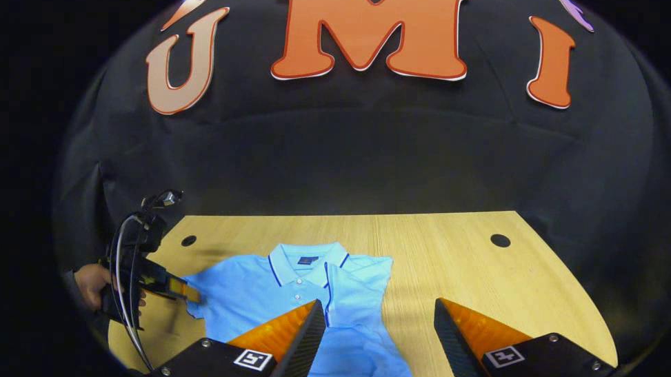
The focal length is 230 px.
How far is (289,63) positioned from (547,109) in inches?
21.38

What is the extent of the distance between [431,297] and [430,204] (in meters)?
0.285

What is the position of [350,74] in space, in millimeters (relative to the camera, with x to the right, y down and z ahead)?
(17, -232, 348)

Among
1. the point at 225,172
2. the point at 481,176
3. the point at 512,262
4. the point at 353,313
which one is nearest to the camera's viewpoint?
the point at 353,313

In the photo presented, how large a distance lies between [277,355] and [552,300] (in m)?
0.435

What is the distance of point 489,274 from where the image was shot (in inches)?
11.83

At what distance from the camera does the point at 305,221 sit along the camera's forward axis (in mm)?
562

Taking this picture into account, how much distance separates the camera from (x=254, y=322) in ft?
0.903

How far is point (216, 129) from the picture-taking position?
0.442 m

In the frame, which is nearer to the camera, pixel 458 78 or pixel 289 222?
pixel 458 78

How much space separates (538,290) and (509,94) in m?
0.437

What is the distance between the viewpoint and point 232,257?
429mm

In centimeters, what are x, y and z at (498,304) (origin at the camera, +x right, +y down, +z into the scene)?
(25.1, 20.7, 23.2)

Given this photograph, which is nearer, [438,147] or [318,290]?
[318,290]

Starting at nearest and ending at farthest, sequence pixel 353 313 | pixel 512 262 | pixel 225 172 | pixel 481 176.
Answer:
pixel 353 313
pixel 512 262
pixel 481 176
pixel 225 172

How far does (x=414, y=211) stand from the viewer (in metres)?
0.530

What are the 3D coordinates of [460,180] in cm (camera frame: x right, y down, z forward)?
(28.5, -2.8, 45.2)

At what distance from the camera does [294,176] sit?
50.4 centimetres

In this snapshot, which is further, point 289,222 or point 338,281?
point 289,222

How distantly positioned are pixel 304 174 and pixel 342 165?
0.090 meters

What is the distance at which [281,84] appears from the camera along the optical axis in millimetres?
371

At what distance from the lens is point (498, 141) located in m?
0.371

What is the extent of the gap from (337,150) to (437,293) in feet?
1.175
